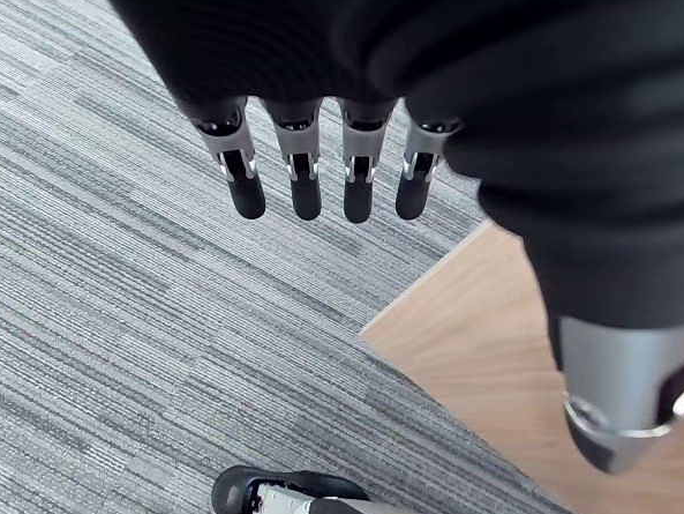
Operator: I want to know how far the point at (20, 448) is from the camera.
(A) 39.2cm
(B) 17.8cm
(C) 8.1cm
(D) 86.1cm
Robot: (A) 39.2cm
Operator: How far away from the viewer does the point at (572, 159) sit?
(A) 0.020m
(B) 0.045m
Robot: (B) 0.045m
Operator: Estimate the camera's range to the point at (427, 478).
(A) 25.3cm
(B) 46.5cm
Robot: (B) 46.5cm
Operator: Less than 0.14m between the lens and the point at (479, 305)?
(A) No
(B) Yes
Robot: (A) No
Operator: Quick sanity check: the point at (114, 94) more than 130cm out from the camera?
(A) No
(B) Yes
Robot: (A) No
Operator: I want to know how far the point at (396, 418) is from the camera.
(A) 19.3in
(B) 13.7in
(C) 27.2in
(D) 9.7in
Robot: (A) 19.3in
